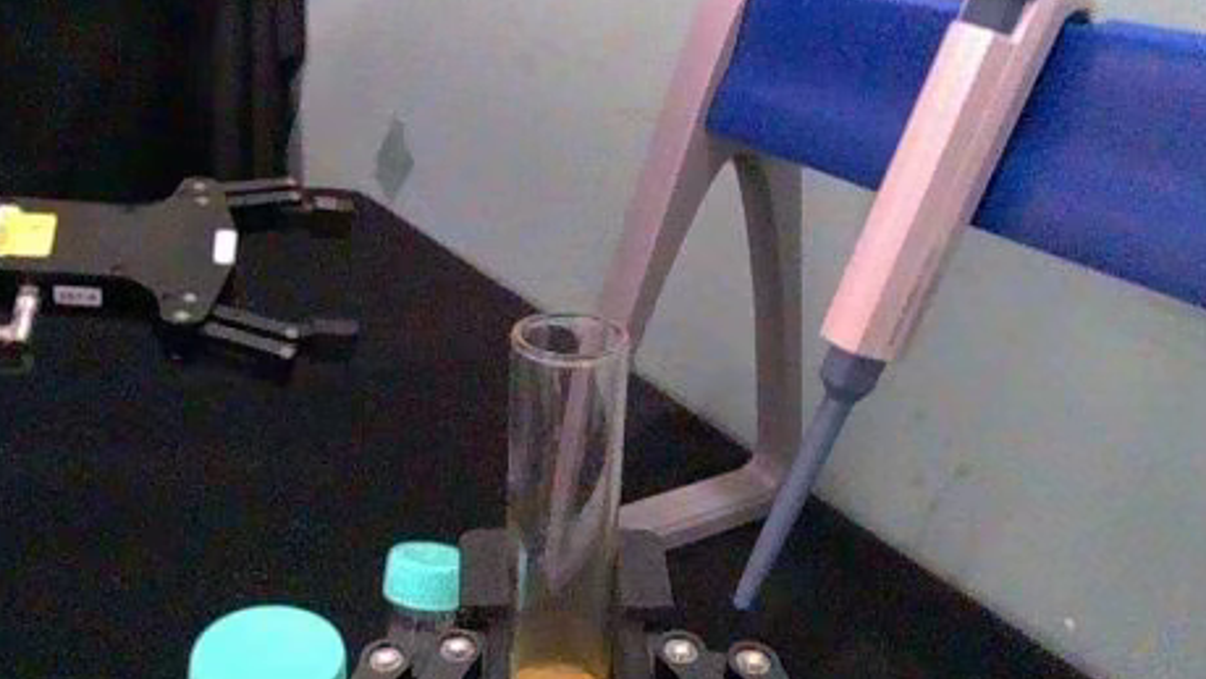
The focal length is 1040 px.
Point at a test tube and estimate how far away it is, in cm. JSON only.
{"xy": [567, 376], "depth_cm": 13.3}
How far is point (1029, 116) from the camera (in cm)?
30.1
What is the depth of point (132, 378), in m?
0.582
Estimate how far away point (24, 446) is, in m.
0.505
